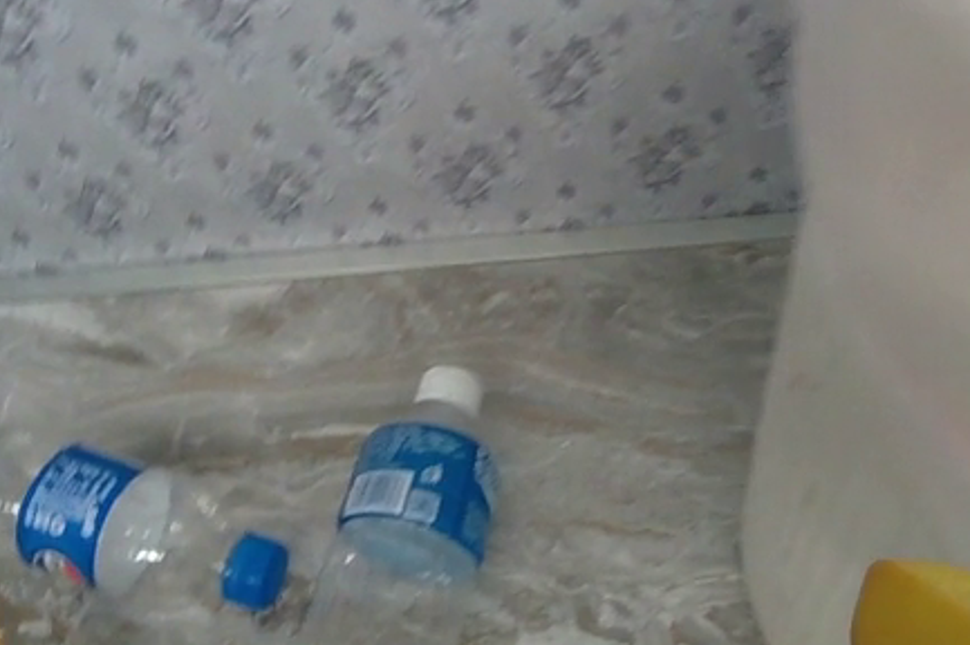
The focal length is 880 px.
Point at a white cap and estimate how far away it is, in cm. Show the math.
Location: (453, 386)
Endpoints: (422, 380), (482, 396)
Size in the image = sqrt((482 - 422)^2 + (396 - 380)^2) = 62 px
Actual size ≈ 2.9 cm
Distance = focal length * actual size / size in the image = 880 * 2.9 / 62 = 41.2 cm
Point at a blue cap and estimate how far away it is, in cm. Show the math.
Location: (256, 569)
Endpoints: (243, 605), (266, 537)
Size in the image = sqrt((266 - 243)^2 + (605 - 537)^2) = 72 px
Actual size ≈ 2.9 cm
Distance = focal length * actual size / size in the image = 880 * 2.9 / 72 = 35.4 cm
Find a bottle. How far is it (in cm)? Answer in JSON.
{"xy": [379, 637], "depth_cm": 38.2}
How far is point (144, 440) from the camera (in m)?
0.464
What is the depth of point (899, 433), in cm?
20.6
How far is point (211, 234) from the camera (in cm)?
55.6
